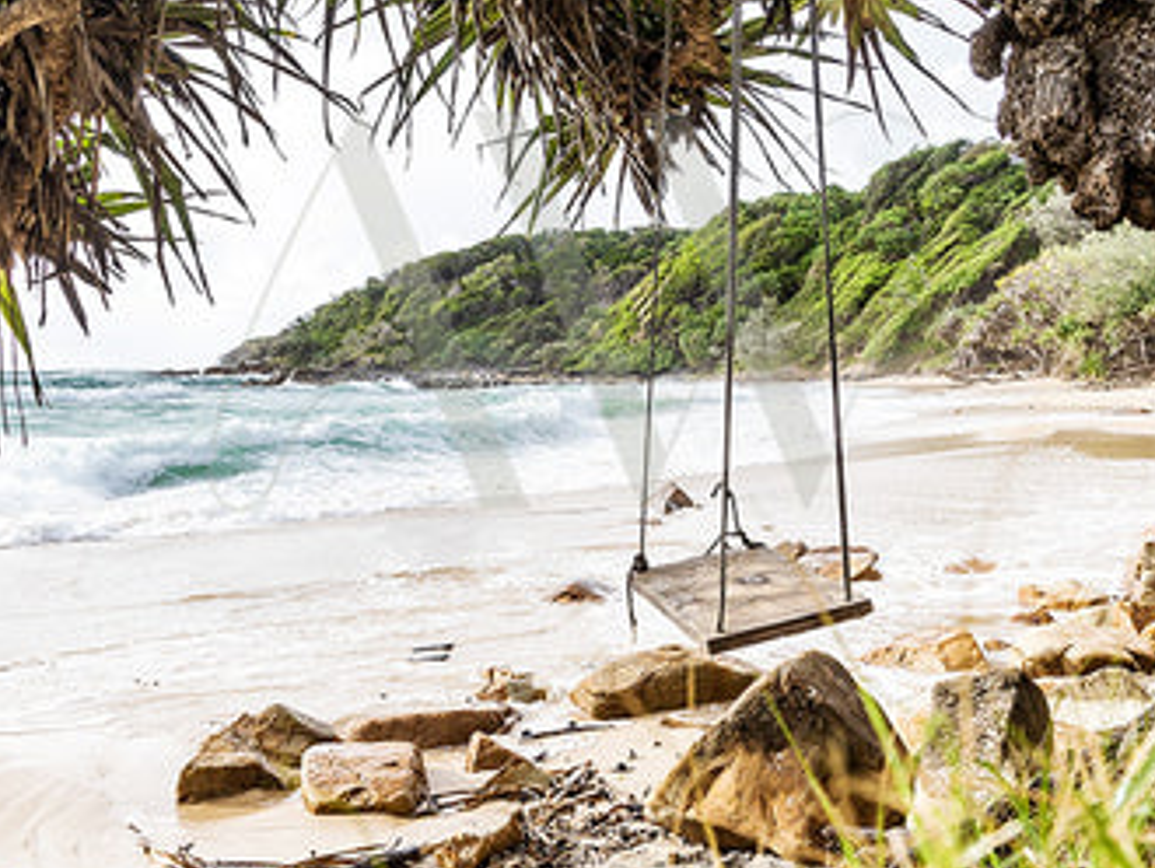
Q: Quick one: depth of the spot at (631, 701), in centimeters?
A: 460.6
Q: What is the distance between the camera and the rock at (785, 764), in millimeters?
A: 3257
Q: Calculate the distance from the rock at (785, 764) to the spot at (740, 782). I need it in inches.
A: 4.9
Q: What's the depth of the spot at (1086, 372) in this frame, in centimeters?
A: 467.8
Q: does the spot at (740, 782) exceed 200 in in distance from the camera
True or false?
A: False
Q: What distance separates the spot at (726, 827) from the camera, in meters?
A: 3.277
